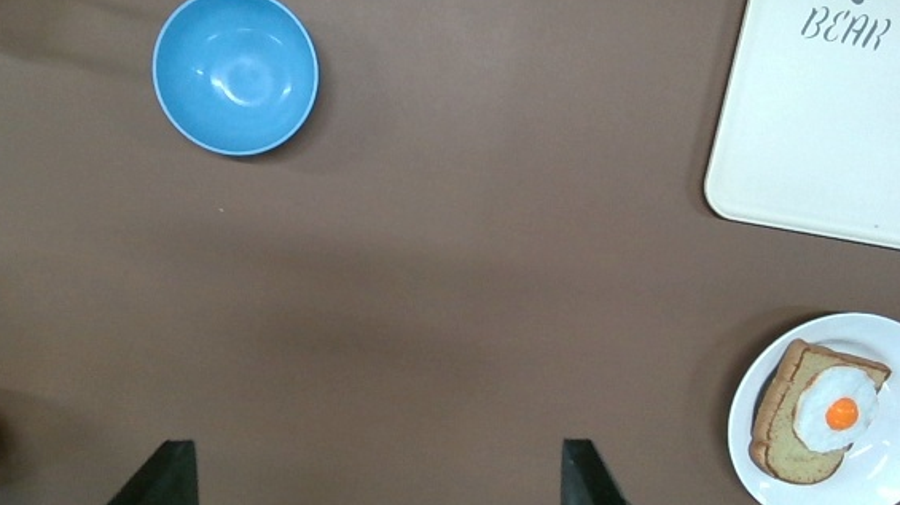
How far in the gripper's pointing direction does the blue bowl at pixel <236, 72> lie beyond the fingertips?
38.8 cm
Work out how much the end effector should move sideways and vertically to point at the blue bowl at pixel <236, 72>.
left by 15.2 cm, then up by 15.6 cm
